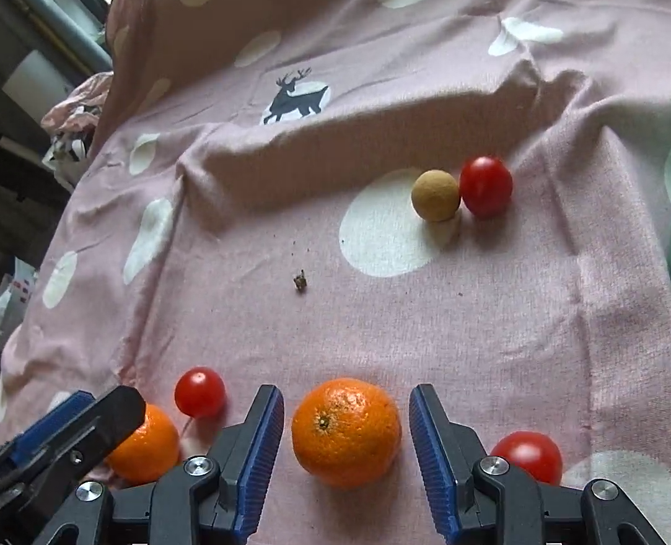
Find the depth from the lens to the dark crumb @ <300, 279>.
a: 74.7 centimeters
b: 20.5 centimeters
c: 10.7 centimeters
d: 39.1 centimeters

b

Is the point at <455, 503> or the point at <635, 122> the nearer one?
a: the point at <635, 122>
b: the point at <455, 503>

b

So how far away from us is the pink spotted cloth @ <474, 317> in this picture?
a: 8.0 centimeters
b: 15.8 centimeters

b

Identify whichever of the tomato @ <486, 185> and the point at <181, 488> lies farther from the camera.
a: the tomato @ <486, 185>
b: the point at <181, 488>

a

